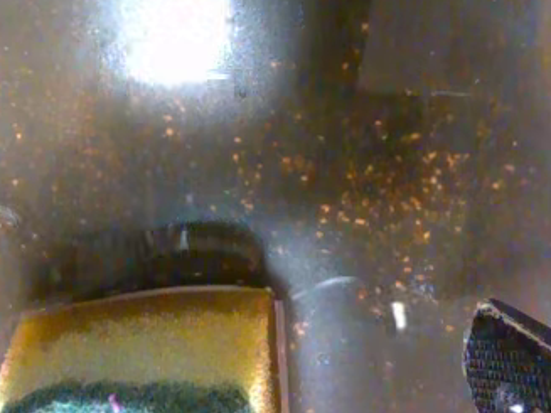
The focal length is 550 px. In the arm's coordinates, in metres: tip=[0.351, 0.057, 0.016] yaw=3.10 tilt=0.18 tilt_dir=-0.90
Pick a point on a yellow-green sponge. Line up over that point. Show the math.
Yellow-green sponge: pixel (142, 364)
Spot straight below the gripper: (211, 281)
Error right in the picture ~ -0.011 m
Error up in the picture ~ -0.009 m
Picture right, in the arm's axes = (cos(yaw), sin(yaw)) = (cos(3.10), sin(3.10)) = (-0.999, 0.042)
Picture up, in the arm's axes = (-sin(yaw), cos(yaw)) = (-0.042, -0.999)
Move = error right * picture right + error up * picture up = -0.011 * (-0.999, 0.042) + (-0.009) * (-0.042, -0.999) = (0.011, 0.009) m
New position = tip + move = (0.351, 0.057) + (0.011, 0.009) = (0.362, 0.066) m
Length of the move = sqrt(0.011**2 + 0.009**2) = 0.014 m
Lined up already (within 0.02 m)? 0.014 < 0.02, so yes
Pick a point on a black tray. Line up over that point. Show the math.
Black tray: pixel (208, 80)
Spot straight below the gripper: (211, 281)
Error right in the picture ~ -0.002 m
Error up in the picture ~ 0.039 m
Picture right, in the arm's axes = (cos(yaw), sin(yaw)) = (cos(3.10), sin(3.10)) = (-0.999, 0.042)
Picture up, in the arm's axes = (-sin(yaw), cos(yaw)) = (-0.042, -0.999)
Move = error right * picture right + error up * picture up = -0.002 * (-0.999, 0.042) + 0.039 * (-0.042, -0.999) = (0.000, -0.039) m
New position = tip + move = (0.351, 0.057) + (0.000, -0.039) = (0.351, 0.018) m
Length of the move = sqrt(0.000**2 + (-0.039)**2) = 0.039 m
Lined up already (within 0.02 m)? 0.039 >= 0.02, so no
